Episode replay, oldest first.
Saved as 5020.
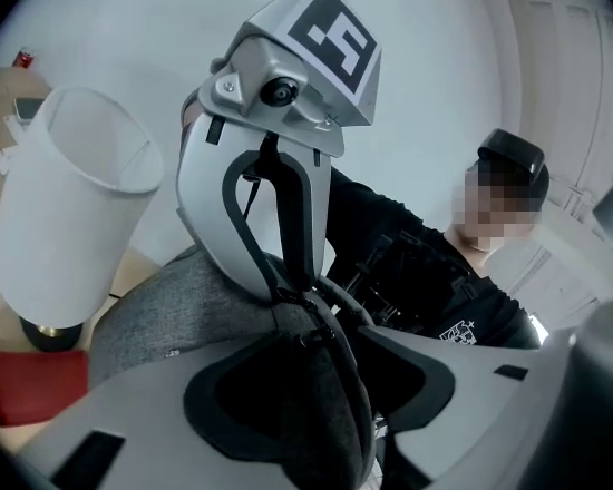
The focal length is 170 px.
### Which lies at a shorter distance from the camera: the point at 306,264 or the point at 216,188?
point at 216,188

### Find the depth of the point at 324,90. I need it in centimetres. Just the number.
9.3

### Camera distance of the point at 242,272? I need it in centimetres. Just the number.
10.1

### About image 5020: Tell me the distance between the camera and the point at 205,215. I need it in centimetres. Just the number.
8.4

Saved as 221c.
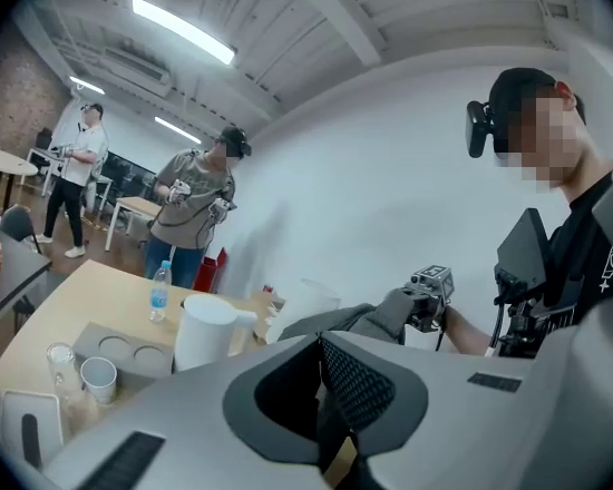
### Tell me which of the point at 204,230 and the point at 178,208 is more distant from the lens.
point at 204,230

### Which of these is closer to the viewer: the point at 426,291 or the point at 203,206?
point at 426,291

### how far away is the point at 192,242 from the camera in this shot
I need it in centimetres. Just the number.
112.9

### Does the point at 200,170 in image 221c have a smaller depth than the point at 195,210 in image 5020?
no

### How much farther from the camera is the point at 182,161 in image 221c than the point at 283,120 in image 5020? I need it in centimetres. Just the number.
92.5

